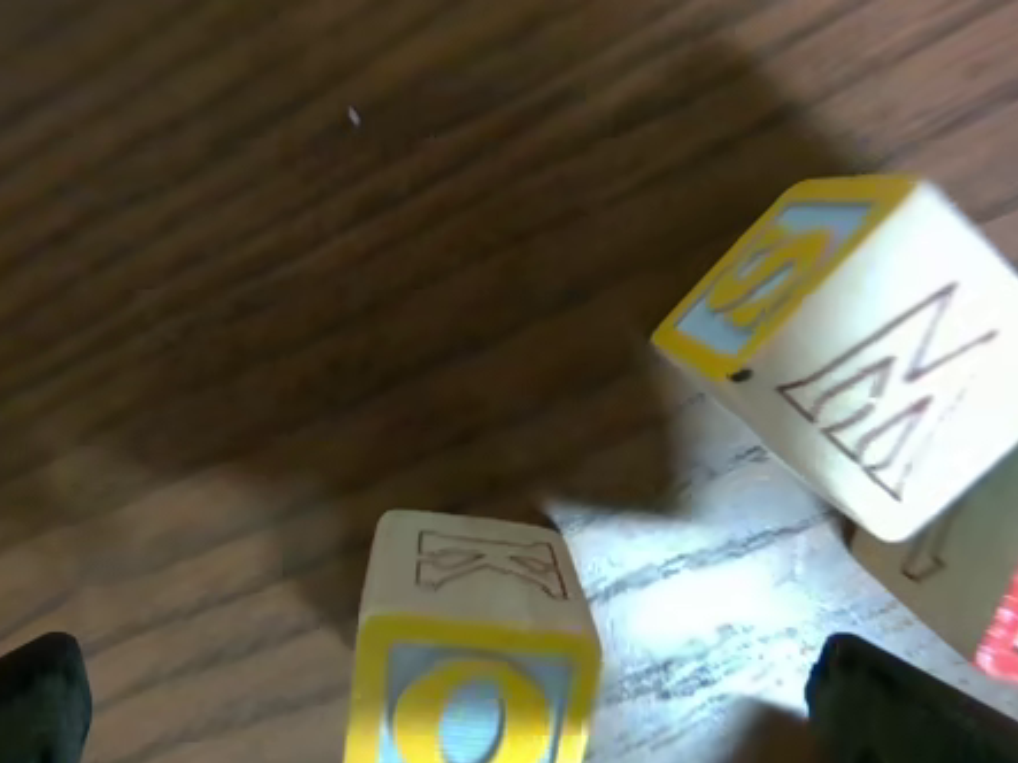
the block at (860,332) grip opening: 1.6 inches.
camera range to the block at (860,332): 3.1 inches.
